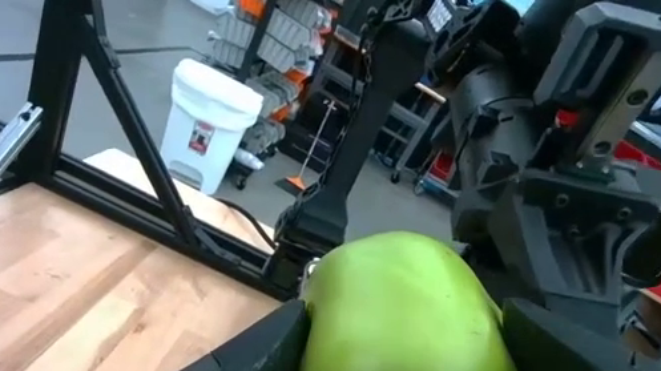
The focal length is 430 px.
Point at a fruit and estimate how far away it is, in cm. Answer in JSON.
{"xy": [407, 347], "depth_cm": 8.2}
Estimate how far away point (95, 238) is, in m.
0.55
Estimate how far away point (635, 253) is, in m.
0.21
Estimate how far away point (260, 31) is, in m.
2.25
